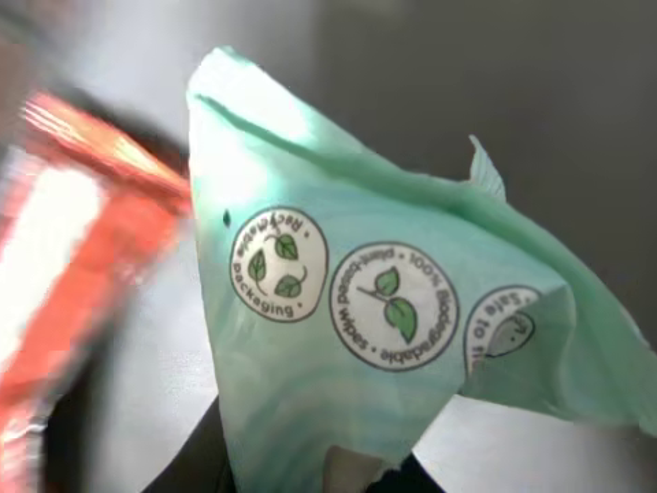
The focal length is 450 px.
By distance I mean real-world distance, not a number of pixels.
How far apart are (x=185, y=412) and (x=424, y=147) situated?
12.1 cm

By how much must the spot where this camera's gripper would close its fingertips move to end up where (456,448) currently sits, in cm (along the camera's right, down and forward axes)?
(5.0, 3.2, 5.3)

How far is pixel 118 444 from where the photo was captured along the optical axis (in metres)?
0.158

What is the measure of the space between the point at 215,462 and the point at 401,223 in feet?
0.147

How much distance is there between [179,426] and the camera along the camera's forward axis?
154 millimetres

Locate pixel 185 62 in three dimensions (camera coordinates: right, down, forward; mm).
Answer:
(-47, -61, 142)

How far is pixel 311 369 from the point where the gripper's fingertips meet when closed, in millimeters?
33

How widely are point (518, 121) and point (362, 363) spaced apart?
0.106 m

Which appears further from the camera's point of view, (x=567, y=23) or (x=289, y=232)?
(x=567, y=23)

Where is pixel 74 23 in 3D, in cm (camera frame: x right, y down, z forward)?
(-8.0, -7.0, 13.3)

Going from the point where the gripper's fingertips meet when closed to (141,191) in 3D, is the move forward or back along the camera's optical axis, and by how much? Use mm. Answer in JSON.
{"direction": "forward", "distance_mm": 40}

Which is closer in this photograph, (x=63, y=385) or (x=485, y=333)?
(x=485, y=333)

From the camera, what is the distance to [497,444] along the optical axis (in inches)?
5.78

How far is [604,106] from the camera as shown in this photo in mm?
139

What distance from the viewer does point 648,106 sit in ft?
0.454

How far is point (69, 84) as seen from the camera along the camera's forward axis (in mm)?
140

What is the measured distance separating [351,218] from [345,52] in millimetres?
90

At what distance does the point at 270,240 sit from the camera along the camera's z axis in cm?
7.0

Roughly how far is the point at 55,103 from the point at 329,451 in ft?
0.445

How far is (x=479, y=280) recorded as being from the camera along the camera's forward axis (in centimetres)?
6.9

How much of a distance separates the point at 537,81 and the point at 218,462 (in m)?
0.137

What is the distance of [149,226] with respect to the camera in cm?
13.9

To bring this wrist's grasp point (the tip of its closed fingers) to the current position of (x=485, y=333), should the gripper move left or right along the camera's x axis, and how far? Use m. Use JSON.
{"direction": "right", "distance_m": 0.032}

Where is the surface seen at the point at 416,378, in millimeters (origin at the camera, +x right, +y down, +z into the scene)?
(13, 19, 65)
